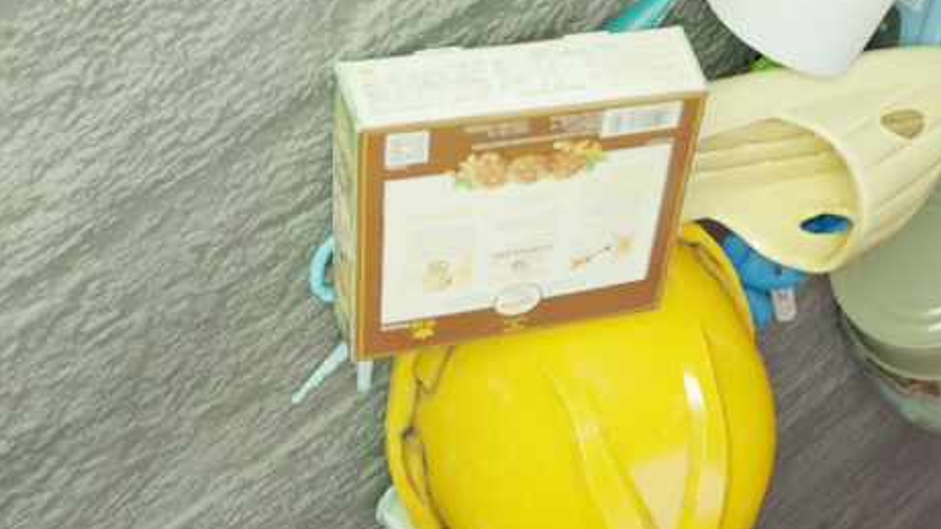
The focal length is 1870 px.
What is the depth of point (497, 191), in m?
0.764
